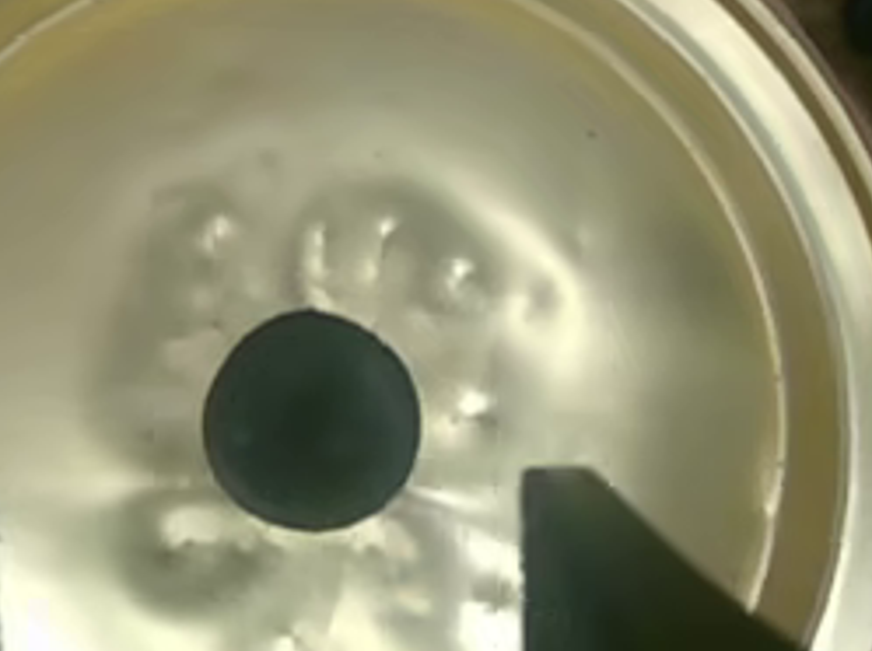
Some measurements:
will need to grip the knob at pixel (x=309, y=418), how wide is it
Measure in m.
0.025 m, roughly.
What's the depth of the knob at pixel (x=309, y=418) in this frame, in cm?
The knob at pixel (x=309, y=418) sits about 15.7 cm away.
